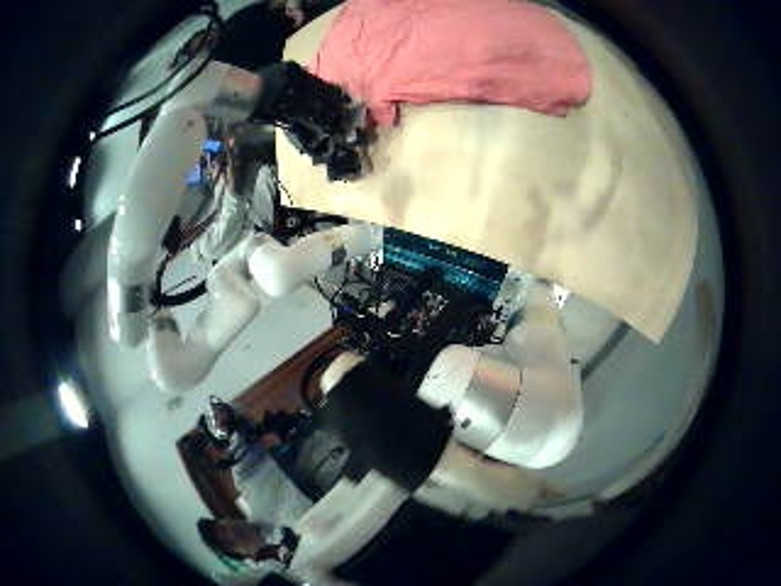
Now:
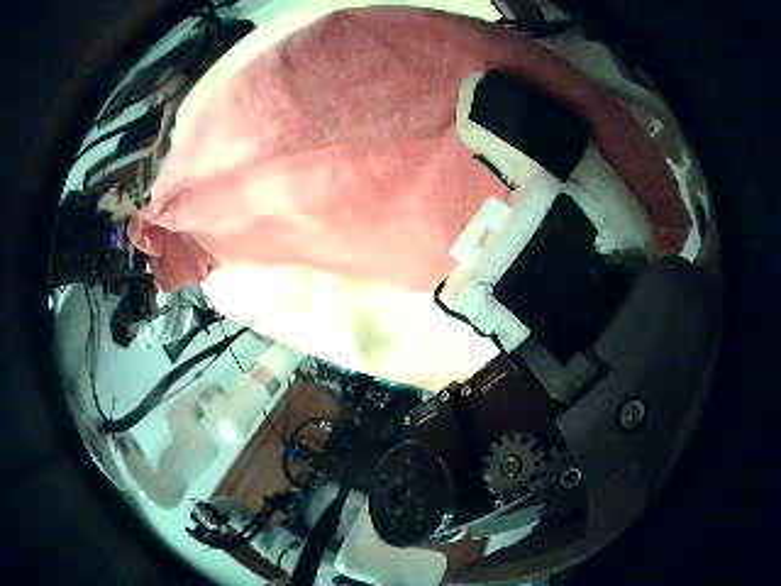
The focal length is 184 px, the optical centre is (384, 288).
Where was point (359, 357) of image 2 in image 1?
[448, 213]
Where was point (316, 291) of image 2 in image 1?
[422, 138]
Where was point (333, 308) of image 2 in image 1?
[435, 152]
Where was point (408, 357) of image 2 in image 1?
[502, 205]
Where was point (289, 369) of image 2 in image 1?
[358, 245]
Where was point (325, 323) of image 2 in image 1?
[422, 172]
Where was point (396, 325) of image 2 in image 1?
[495, 164]
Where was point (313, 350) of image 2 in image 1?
[396, 215]
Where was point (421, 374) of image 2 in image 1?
[510, 232]
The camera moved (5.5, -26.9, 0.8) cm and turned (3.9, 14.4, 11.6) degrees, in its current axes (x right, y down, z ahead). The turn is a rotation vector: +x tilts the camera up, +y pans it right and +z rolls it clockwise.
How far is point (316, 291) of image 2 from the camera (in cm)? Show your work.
In image 1: (422, 138)
Lens distortion: too large to triangulate
Estimated depth ≈ 29.3 cm
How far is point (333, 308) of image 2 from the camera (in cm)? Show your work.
In image 1: (435, 152)
Lens distortion: too large to triangulate
Estimated depth ≈ 29.9 cm
